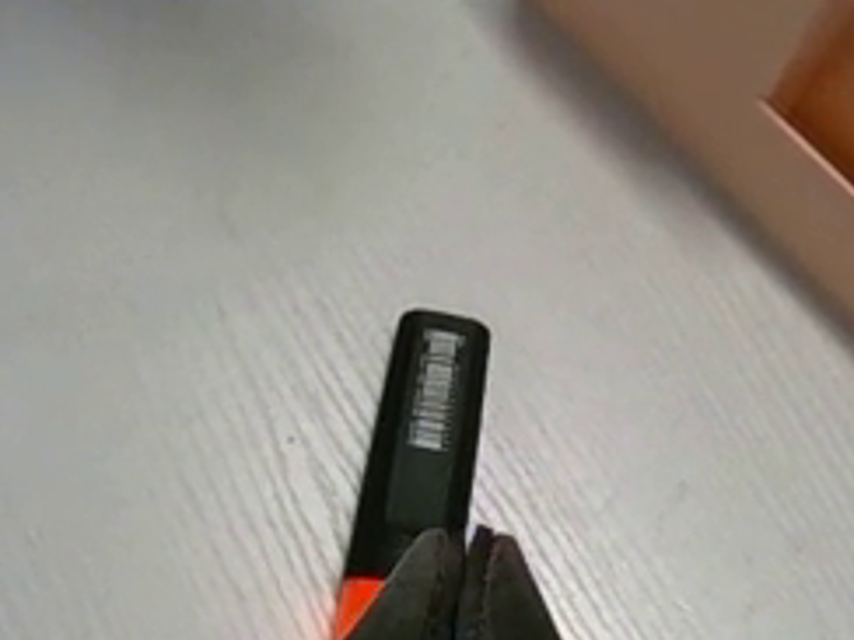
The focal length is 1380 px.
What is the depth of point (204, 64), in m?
0.377
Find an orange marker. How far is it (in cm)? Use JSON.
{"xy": [421, 466], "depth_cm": 33.2}
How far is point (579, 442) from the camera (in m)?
0.357
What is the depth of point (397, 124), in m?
0.381
